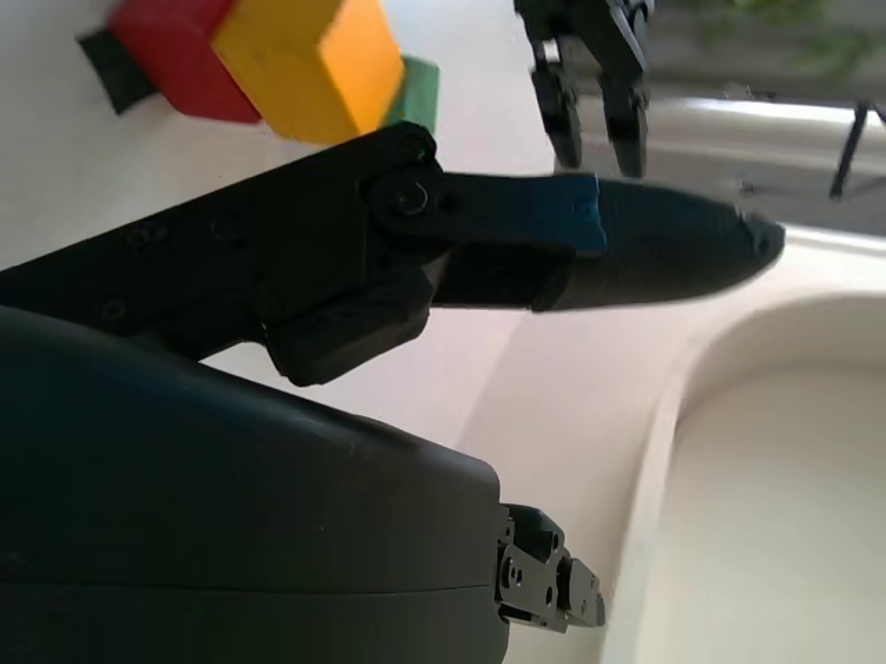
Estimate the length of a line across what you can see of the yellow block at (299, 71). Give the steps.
True size ~ 6.8 cm
Edges: (230, 71), (403, 71)
Apparent size = 403 - 230 = 173 px
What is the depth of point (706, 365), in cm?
90.4
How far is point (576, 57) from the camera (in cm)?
42.8
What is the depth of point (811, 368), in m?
0.98
